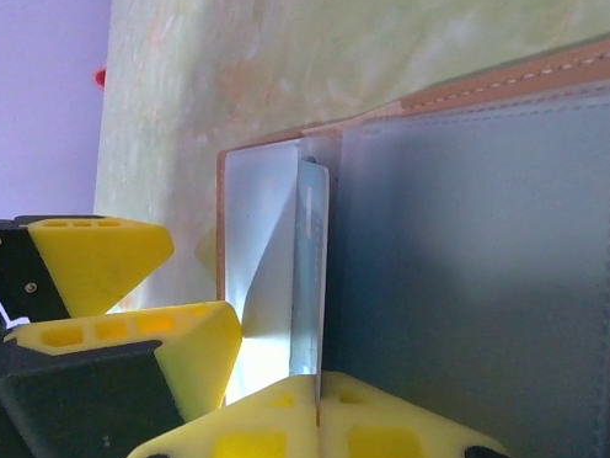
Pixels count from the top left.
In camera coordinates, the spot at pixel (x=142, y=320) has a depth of 0.14m.
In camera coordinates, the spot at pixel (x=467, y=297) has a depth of 0.09m.
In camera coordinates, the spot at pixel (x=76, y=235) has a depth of 0.22m.
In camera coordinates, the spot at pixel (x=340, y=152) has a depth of 0.12m.
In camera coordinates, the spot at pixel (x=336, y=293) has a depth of 0.12m.
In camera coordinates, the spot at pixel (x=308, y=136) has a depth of 0.14m.
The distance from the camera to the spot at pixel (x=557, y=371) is 0.07m.
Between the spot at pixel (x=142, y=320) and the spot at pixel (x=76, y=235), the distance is 0.10m.
